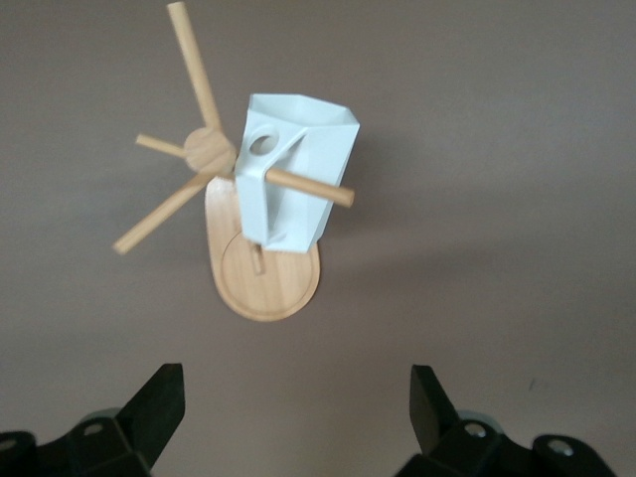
(1) Is the cup at 302,133 nearer to the camera than the spot at 300,300, or the other way round?
Solution: From the camera's viewpoint, the closer of the spot at 300,300 and the cup at 302,133 is the cup at 302,133.
(2) What depth does the camera see the peg at 316,187 at? No need to be exact.
Solution: Relative to the camera, the peg at 316,187 sits at a depth of 225 millimetres.
(3) Which lies at the greater depth: the spot at 460,95 or the spot at 479,462?
Solution: Of the spot at 460,95 and the spot at 479,462, the one farther from the camera is the spot at 460,95.
(4) Say the depth of the spot at 306,307. No need to be exact.
Solution: Measured from the camera, the spot at 306,307 is 521 millimetres away.
(5) How far away from the viewer does the spot at 115,286 sit? No need to be exact.
Solution: The spot at 115,286 sits 498 millimetres from the camera.
(6) Which one is deeper in the image, the spot at 558,79 or the spot at 108,434?
Solution: Of the spot at 108,434 and the spot at 558,79, the more distant from the viewpoint is the spot at 558,79.
